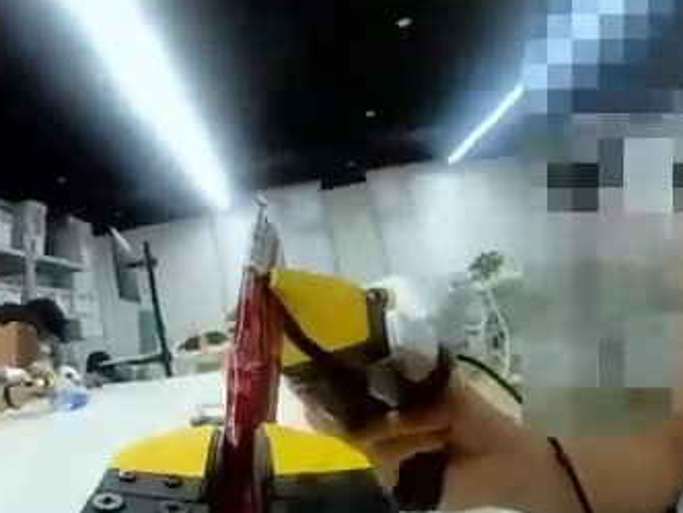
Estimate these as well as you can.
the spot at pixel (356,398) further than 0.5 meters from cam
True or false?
False
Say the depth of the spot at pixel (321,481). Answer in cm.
8.4 centimeters or so.
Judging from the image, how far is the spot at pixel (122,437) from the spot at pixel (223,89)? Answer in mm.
Just about 2743 millimeters.
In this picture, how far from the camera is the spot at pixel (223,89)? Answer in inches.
Somewhere near 117.7 inches.
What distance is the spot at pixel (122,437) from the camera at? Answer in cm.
84.8 centimeters from the camera.
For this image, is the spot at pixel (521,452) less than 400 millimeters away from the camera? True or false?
True
